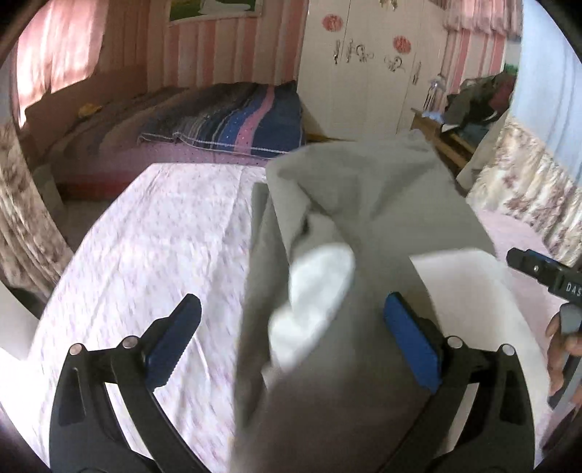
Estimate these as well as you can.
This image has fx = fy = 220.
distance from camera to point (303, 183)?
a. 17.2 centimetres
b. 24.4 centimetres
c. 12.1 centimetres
a
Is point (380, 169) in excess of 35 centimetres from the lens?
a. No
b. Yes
a
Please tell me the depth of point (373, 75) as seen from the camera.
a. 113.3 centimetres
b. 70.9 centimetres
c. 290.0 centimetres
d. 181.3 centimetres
d
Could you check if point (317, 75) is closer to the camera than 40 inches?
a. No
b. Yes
a
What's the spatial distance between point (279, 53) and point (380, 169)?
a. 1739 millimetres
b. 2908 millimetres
b
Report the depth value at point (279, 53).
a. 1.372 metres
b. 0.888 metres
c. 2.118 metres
c
